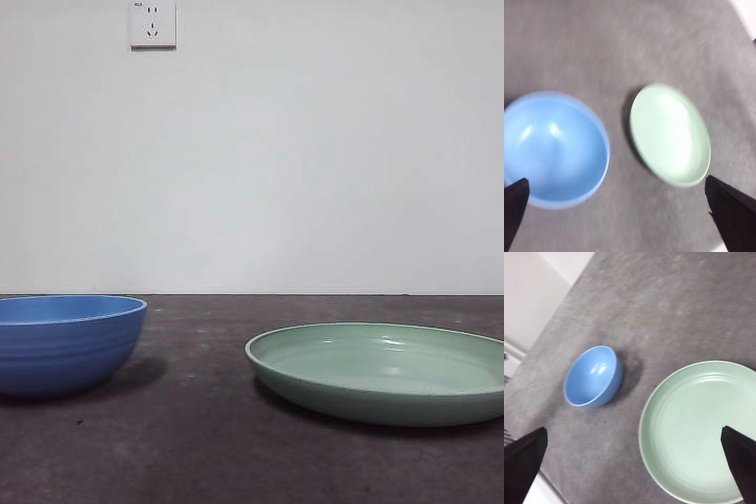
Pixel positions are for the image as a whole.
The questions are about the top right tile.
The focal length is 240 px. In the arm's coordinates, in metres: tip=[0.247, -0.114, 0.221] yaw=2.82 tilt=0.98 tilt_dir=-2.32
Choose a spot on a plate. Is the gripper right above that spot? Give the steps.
Plate: at (669, 135)
Spot straight below the gripper: (525, 224)
Offset right in the image ~ 0.240 m
Offset up in the image ~ 0.173 m
Image right, in the arm's axes = (cos(yaw), sin(yaw)) = (cos(2.82), sin(2.82)) = (-0.949, 0.316)
Image up, in the arm's axes = (-sin(yaw), cos(yaw)) = (-0.316, -0.949)
Move = offset right * image right + offset up * image up = 0.240 * (-0.949, 0.316) + 0.173 * (-0.316, -0.949) = (-0.282, -0.088) m
Target = tip + move = (0.247, -0.114) + (-0.282, -0.088) = (-0.035, -0.202) m
Length of the move = sqrt((-0.282)**2 + (-0.088)**2) = 0.295 m
Lined up (within 0.02 m)? 0.295 >= 0.02, so no
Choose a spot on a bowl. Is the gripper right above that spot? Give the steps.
Bowl: at (550, 149)
Spot straight below the gripper: (525, 224)
Offset right in the image ~ 0.015 m
Offset up in the image ~ 0.095 m
Image right, in the arm's axes = (cos(yaw), sin(yaw)) = (cos(2.82), sin(2.82)) = (-0.949, 0.316)
Image up, in the arm's axes = (-sin(yaw), cos(yaw)) = (-0.316, -0.949)
Move = offset right * image right + offset up * image up = 0.015 * (-0.949, 0.316) + 0.095 * (-0.316, -0.949) = (-0.044, -0.085) m
Target = tip + move = (0.247, -0.114) + (-0.044, -0.085) = (0.203, -0.199) m
Length of the move = sqrt((-0.044)**2 + (-0.085)**2) = 0.096 m
Lined up (within 0.02 m)? 0.096 >= 0.02, so no
